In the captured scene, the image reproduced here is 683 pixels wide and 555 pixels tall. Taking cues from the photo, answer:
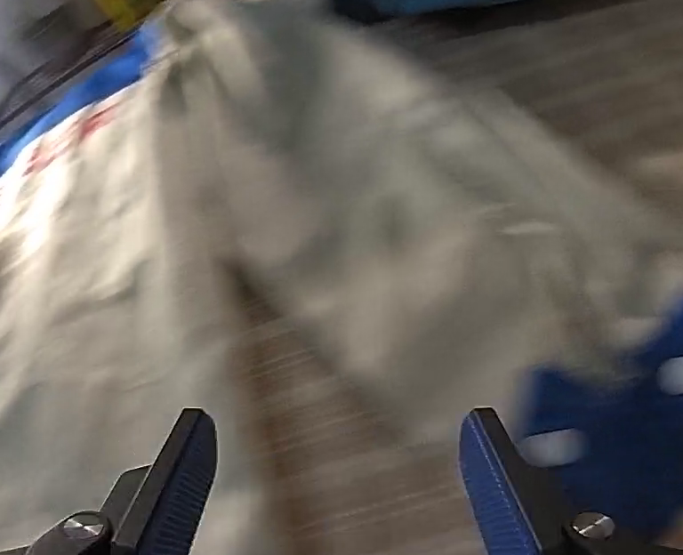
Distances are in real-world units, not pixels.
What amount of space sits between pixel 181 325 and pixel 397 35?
26.2 cm

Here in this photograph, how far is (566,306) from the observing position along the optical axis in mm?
200

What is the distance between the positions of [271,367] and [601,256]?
0.507 ft

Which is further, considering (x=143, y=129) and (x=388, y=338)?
(x=143, y=129)

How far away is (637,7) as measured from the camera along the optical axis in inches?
12.18

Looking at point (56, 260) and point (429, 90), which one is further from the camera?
point (56, 260)

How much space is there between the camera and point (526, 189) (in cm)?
23.2

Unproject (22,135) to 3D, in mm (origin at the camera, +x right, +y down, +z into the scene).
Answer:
(-431, -192, 636)

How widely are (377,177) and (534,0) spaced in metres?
0.200

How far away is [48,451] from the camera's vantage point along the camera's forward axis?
0.267 meters

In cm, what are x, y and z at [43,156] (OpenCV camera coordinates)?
(-33.1, -13.4, 53.7)

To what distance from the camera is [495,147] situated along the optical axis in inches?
9.67

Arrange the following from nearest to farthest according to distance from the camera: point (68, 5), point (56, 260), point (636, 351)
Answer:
point (636, 351) → point (56, 260) → point (68, 5)

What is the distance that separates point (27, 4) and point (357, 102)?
1180mm

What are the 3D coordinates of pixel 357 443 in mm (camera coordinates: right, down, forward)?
(6, 67, 216)

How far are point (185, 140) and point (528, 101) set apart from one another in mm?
231

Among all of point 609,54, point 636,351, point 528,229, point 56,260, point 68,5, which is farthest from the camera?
point 68,5

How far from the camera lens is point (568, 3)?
1.093 ft

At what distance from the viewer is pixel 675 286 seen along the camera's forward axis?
0.591 ft

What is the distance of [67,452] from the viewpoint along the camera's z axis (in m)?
0.262

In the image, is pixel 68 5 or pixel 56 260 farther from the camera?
pixel 68 5

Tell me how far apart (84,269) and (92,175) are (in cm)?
12.9

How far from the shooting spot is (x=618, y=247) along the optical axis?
200 mm
